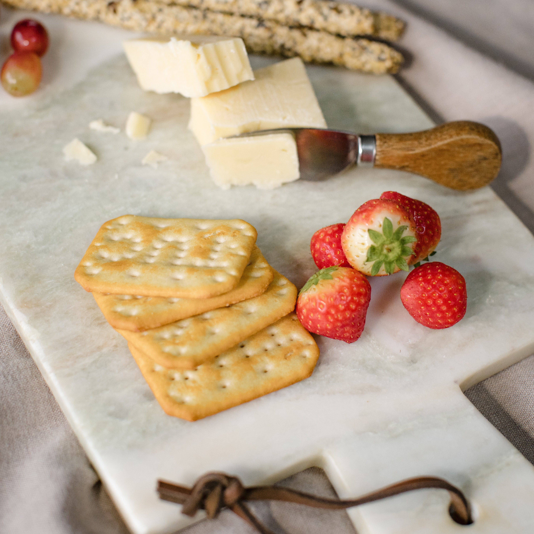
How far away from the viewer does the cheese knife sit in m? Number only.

0.36

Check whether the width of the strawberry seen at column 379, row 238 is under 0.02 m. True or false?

False.

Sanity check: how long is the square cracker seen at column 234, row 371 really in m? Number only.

0.06

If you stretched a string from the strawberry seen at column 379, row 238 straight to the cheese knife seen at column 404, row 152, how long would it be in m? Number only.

0.09

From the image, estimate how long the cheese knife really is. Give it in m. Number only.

0.12

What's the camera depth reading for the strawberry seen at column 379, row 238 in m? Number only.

0.29

